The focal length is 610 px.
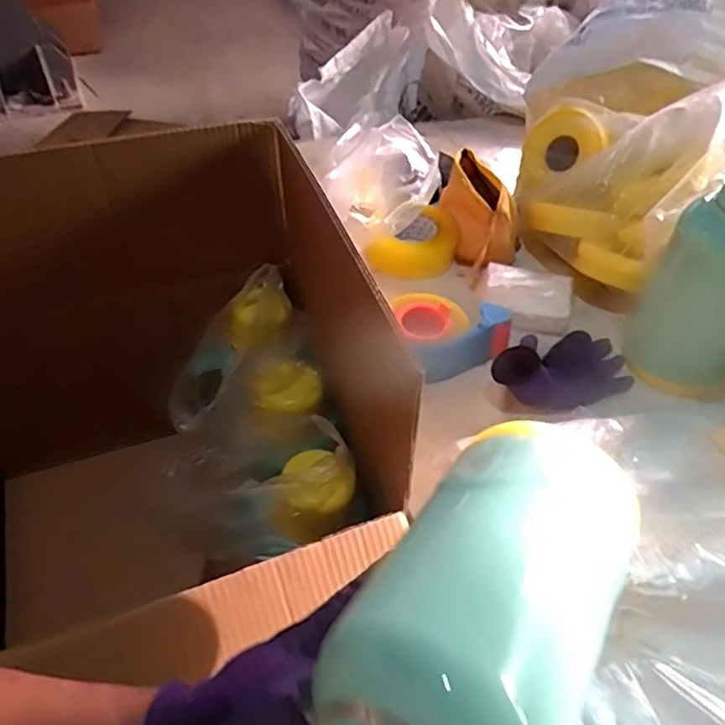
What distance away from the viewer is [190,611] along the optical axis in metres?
0.543

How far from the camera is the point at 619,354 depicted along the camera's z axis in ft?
2.599

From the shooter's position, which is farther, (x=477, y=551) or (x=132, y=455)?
(x=132, y=455)

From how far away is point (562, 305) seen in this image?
833 mm

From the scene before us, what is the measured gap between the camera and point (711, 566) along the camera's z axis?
502 millimetres

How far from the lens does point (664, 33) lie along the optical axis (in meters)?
0.936

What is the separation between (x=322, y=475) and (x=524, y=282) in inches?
16.26

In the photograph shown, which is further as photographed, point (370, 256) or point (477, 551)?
point (370, 256)

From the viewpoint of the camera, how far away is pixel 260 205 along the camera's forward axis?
775mm

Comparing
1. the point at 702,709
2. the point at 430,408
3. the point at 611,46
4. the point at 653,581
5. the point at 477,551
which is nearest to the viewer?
the point at 477,551

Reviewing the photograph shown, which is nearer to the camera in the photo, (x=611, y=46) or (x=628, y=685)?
(x=628, y=685)

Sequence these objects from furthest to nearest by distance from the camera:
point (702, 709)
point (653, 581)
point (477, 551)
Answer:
point (653, 581) > point (702, 709) > point (477, 551)

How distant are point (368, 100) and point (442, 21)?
222 mm

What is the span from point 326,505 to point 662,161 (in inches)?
25.40

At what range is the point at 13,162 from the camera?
633mm

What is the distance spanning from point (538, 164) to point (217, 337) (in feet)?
1.867

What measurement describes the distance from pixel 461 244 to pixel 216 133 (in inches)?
15.18

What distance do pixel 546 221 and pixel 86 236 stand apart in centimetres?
62.2

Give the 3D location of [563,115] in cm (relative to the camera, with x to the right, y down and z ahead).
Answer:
(31.1, -38.3, 94.8)

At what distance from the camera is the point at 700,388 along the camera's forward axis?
2.430ft

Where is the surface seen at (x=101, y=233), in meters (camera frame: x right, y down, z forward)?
(-0.322, -0.158, 0.753)

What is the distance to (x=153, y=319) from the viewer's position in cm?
85.6

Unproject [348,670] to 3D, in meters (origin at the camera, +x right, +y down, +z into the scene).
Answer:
(-0.007, 0.152, 0.301)
